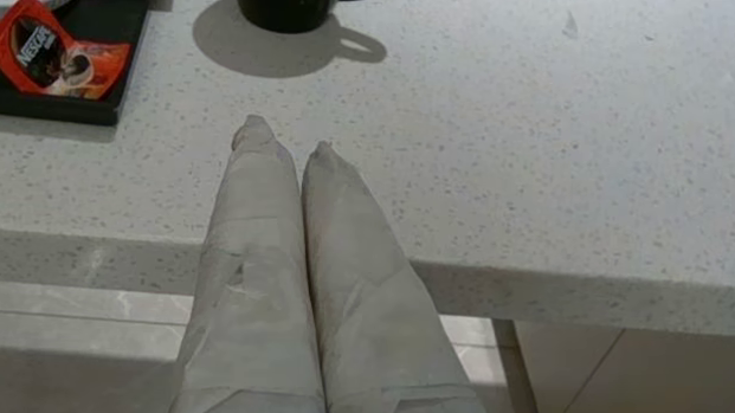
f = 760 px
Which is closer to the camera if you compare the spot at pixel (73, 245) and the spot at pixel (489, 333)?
the spot at pixel (73, 245)
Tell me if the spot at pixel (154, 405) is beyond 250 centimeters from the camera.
no
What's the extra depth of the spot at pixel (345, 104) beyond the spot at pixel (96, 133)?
roughly 6.3 centimeters
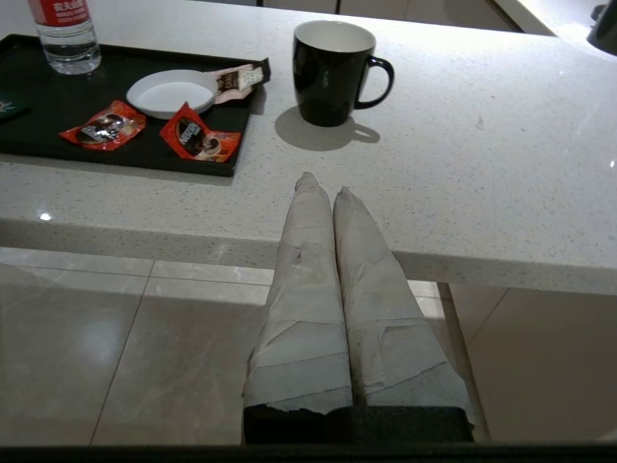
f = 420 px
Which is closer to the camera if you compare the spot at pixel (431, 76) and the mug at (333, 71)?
the mug at (333, 71)
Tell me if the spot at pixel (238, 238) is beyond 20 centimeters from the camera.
yes
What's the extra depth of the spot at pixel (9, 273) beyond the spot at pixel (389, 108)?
roughly 73.6 centimeters
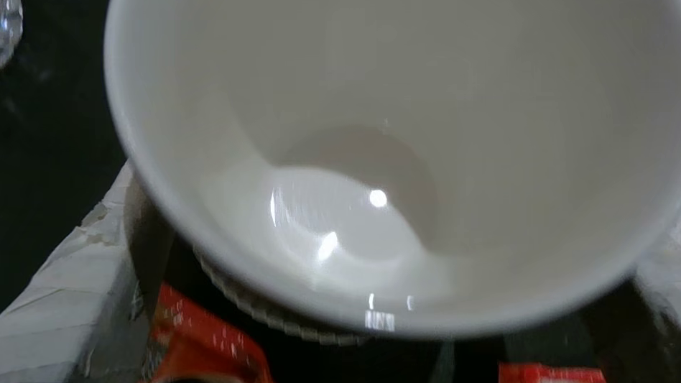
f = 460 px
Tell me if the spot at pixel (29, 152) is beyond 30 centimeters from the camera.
no
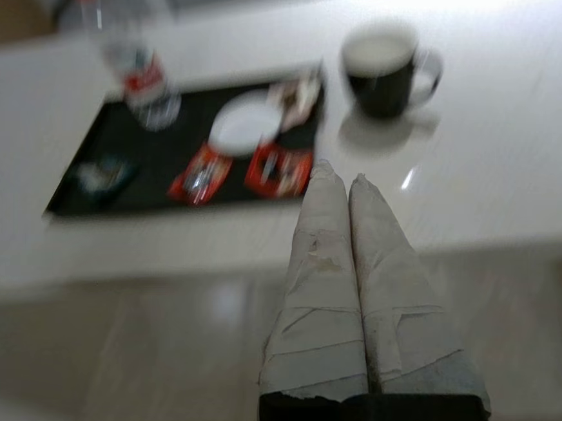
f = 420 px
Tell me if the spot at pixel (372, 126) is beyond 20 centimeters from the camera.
yes
